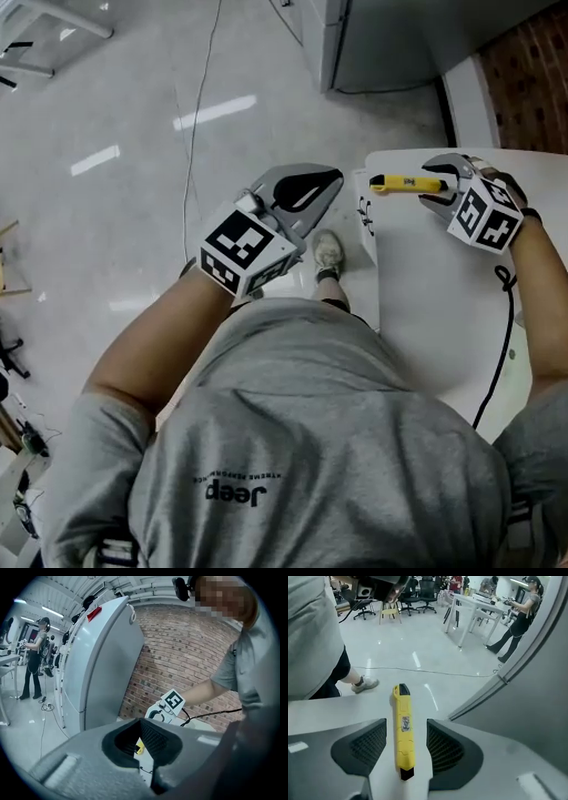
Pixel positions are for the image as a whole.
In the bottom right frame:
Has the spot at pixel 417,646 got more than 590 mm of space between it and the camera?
yes
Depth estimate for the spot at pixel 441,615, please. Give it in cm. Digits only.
242.8
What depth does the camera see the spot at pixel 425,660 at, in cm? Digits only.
131.5
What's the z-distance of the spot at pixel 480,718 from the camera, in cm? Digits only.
53.6
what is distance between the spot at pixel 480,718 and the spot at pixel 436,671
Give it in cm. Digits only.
83.5
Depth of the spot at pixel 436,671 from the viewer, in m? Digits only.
1.244
